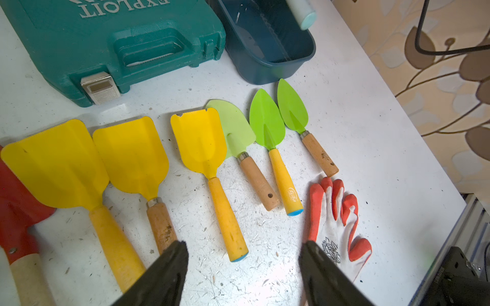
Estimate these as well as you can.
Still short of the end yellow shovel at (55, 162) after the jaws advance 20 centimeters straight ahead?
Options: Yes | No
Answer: No
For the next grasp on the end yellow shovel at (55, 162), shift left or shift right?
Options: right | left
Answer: left
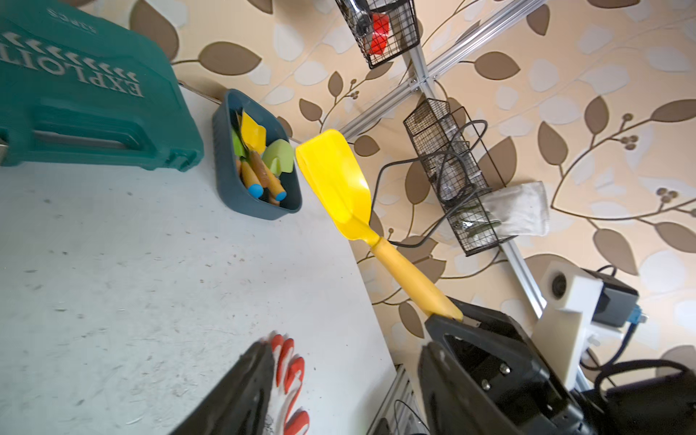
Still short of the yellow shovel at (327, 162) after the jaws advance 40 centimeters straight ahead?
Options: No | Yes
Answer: No
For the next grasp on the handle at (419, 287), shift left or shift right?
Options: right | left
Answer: right
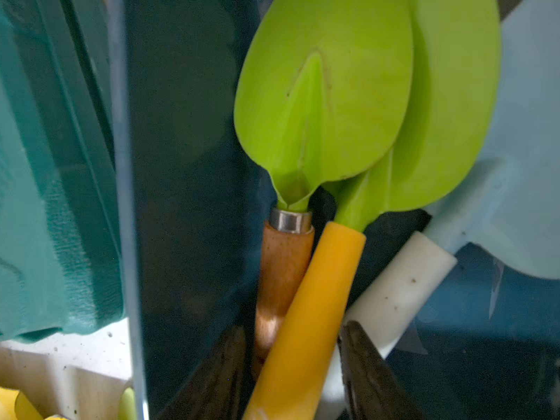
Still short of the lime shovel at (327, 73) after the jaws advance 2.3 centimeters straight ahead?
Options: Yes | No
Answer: Yes
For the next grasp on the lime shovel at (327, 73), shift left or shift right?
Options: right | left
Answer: right
